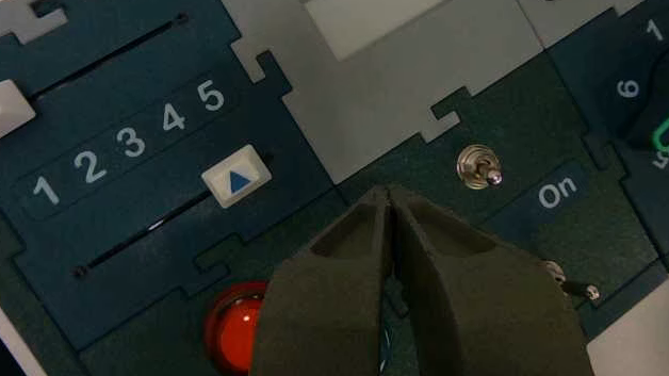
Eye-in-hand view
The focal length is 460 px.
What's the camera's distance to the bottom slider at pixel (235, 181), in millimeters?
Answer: About 143 mm from the camera.
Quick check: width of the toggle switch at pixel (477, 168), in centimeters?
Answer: 1.7 cm wide.
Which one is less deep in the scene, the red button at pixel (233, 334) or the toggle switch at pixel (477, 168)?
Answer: It looks like the red button is nearer.
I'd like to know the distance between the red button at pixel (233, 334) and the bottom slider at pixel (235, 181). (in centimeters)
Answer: Looks like 5.0 cm.
